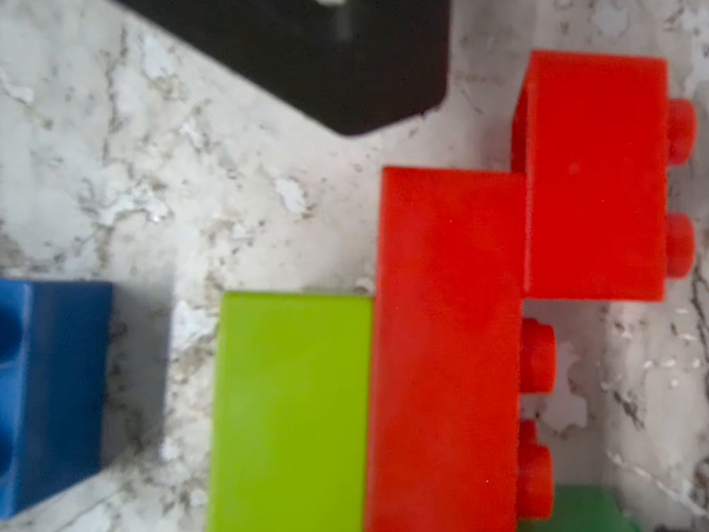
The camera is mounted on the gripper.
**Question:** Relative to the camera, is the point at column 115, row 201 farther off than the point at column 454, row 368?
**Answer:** Yes

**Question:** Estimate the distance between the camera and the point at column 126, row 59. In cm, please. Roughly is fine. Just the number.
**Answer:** 11

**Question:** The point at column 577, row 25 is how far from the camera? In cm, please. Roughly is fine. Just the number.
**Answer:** 10

